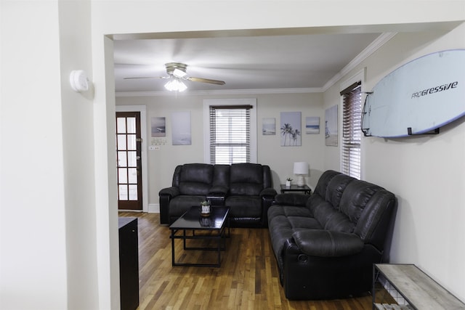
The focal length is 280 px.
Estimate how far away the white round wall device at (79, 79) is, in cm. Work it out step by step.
Opposite edges: (79, 69), (79, 92)
True size ~ 11.2 cm
Size in the image = 92 - 69 = 23 px
Depth = focal length * true size / size in the image = 280 * 11.2 / 23 = 136.3 cm
